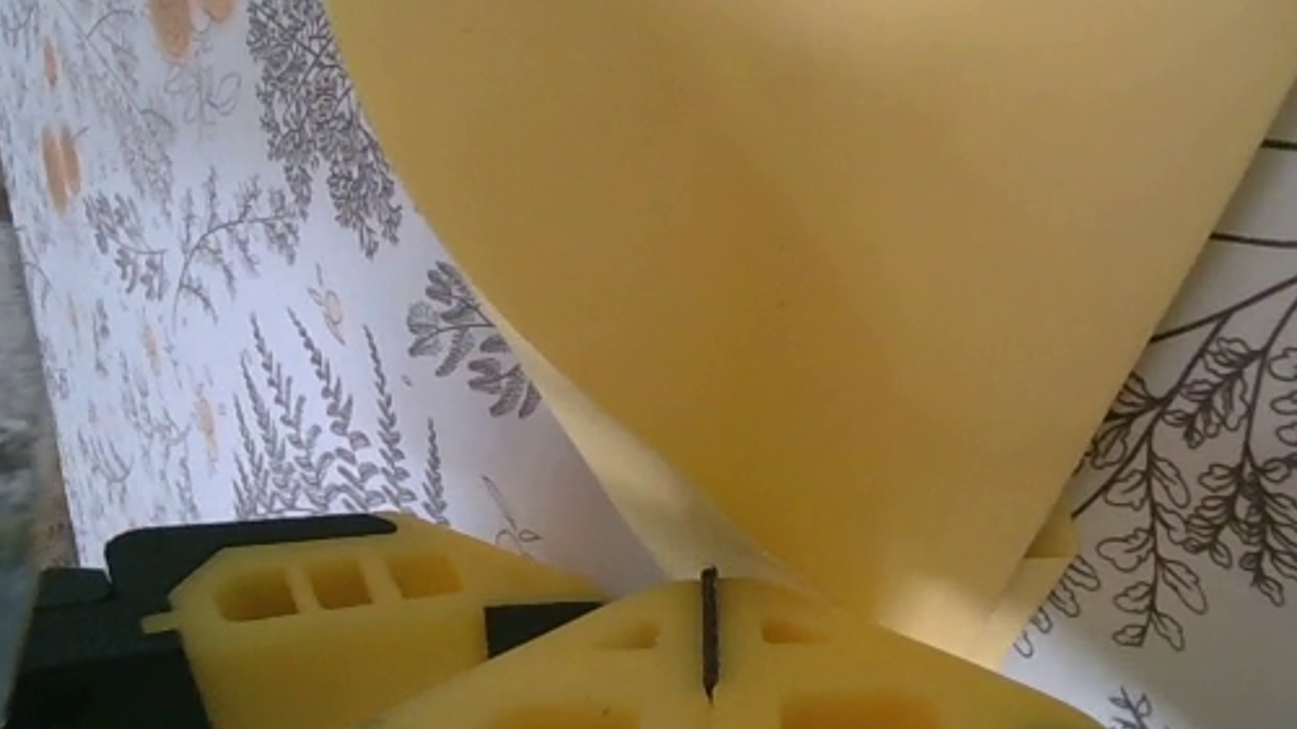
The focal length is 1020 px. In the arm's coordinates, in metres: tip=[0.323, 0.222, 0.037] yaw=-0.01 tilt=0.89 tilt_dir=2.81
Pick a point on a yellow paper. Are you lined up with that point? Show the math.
Yellow paper: at (831, 60)
Where the gripper would land if it went straight down: (838, 564)
Error right in the picture ≈ -0.002 m
Error up in the picture ≈ 0.051 m
Picture right, in the arm's axes = (cos(yaw), sin(yaw)) = (cos(-0.01), sin(-0.01)) = (1.000, -0.010)
Picture up, in the arm's axes = (-sin(yaw), cos(yaw)) = (0.010, 1.000)
Move = error right × picture right + error up × picture up = -0.002 × (1.000, -0.010) + 0.051 × (0.010, 1.000) = (-0.001, 0.051) m
New position = tip + move = (0.323, 0.222) + (-0.001, 0.051) = (0.322, 0.273) m
Length of the move = √((-0.001)² + 0.051²) = 0.051 m
Lined up (within 0.02 m)? 0.051 ≥ 0.02, so no
